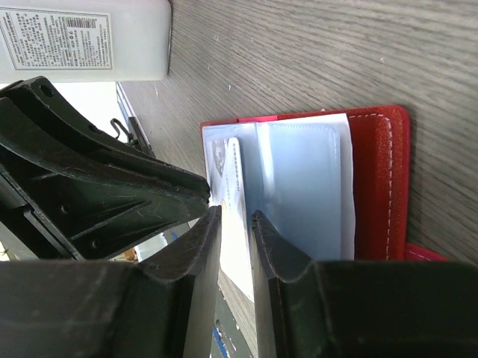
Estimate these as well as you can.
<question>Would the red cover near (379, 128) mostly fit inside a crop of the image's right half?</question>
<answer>yes</answer>
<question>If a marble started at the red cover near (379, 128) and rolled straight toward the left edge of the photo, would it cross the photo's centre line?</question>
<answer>yes</answer>
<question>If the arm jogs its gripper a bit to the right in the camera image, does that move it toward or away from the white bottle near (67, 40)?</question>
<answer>away from</answer>
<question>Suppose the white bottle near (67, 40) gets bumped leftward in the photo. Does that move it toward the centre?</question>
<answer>no</answer>
